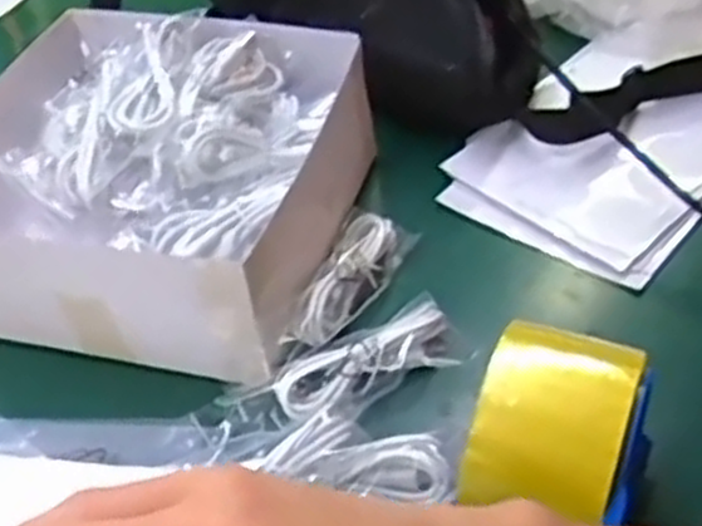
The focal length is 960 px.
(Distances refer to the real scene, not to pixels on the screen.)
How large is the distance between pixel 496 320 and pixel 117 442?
21.9cm

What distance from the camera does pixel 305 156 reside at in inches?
21.24

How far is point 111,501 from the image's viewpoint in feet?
0.794

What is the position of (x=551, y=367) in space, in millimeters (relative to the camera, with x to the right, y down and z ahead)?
(78, 41, 376)

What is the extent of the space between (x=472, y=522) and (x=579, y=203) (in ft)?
1.108

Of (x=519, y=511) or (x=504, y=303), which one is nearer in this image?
(x=519, y=511)

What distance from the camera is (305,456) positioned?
1.396 ft

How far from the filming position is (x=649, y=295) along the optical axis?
1.766ft

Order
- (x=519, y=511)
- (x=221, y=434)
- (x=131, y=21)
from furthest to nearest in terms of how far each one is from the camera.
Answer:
(x=131, y=21) > (x=221, y=434) > (x=519, y=511)

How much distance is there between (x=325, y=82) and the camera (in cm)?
57.6

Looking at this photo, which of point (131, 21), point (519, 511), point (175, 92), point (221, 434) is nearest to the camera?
point (519, 511)

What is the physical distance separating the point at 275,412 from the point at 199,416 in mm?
39

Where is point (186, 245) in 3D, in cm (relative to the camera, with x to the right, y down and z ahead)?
(-8.7, -0.9, 51.0)

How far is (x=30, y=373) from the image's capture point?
0.549 meters

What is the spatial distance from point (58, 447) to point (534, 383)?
0.260m

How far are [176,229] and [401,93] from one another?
20.6cm

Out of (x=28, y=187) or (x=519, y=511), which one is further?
(x=28, y=187)

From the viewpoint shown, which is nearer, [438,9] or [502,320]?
[502,320]

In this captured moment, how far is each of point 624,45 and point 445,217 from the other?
0.205 metres

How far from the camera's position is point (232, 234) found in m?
0.513

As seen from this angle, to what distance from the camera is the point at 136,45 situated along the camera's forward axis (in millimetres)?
571

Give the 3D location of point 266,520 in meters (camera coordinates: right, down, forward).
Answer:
(-0.021, 0.064, 0.241)

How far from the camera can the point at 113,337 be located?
1.668ft
